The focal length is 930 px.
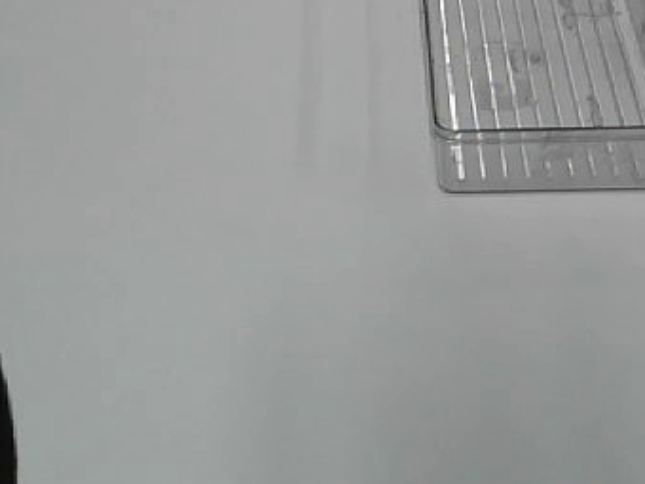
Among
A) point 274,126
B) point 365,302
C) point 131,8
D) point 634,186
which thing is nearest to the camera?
point 365,302

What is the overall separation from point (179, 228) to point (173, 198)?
19 mm

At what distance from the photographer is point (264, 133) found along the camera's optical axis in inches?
18.95

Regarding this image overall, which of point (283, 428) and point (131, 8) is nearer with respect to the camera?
point (283, 428)

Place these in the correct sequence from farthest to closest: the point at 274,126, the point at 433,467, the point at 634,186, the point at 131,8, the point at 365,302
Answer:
the point at 131,8 > the point at 274,126 > the point at 634,186 > the point at 365,302 > the point at 433,467

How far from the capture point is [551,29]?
520 millimetres

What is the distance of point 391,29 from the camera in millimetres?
525

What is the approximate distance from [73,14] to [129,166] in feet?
0.405

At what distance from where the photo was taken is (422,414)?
0.388 m

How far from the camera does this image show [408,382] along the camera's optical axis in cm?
39.7

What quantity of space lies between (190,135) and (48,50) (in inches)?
4.18

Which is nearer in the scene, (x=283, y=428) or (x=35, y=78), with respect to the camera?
(x=283, y=428)

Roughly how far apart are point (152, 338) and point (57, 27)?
215 mm

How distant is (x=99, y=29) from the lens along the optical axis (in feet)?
1.742

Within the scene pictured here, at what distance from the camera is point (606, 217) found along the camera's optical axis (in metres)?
0.443

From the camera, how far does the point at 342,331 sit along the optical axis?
41.3 cm

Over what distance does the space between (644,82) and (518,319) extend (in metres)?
0.169

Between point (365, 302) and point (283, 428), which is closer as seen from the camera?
point (283, 428)

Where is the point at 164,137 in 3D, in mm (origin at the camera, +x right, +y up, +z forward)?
(-81, 54, 482)

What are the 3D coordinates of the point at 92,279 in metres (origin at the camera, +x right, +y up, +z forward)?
(-0.103, -0.016, 0.433)

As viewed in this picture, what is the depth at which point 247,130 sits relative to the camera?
48.4 centimetres

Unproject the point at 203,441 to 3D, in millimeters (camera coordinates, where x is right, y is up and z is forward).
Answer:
(-47, -79, 387)

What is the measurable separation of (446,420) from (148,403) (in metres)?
0.122
